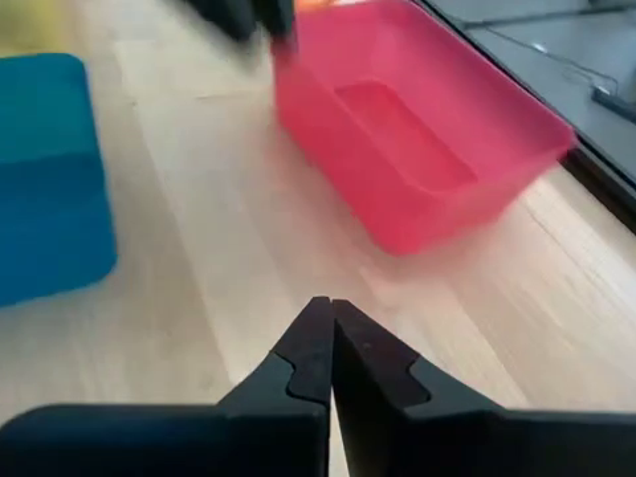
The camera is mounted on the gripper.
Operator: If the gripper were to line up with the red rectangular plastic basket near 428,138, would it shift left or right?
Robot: Right, no doubt.
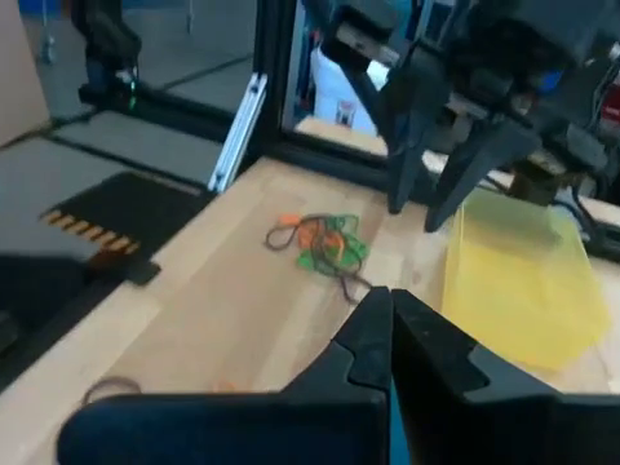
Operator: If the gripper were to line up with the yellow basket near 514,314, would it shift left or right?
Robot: Right, no doubt.
